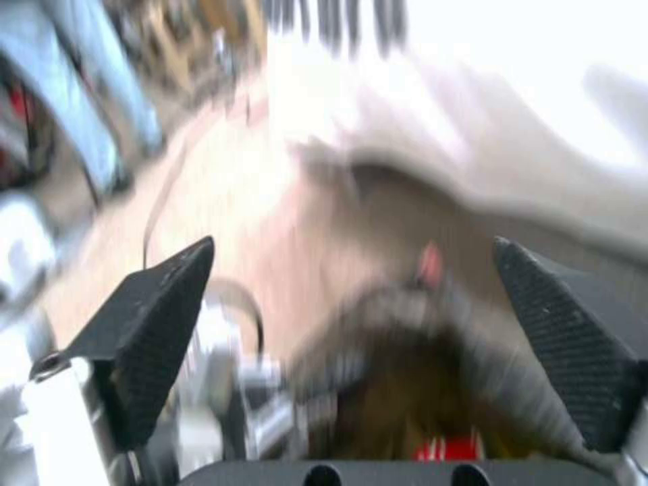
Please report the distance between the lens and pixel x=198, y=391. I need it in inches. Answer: ~9.9 in
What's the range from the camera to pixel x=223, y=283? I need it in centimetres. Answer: ~101.8 cm
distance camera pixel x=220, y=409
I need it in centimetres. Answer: ~25.2 cm
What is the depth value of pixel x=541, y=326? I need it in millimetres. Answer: ~97 mm
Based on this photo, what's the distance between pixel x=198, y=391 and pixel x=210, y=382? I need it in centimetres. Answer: ~1.1 cm
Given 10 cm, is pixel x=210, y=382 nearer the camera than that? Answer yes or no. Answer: no
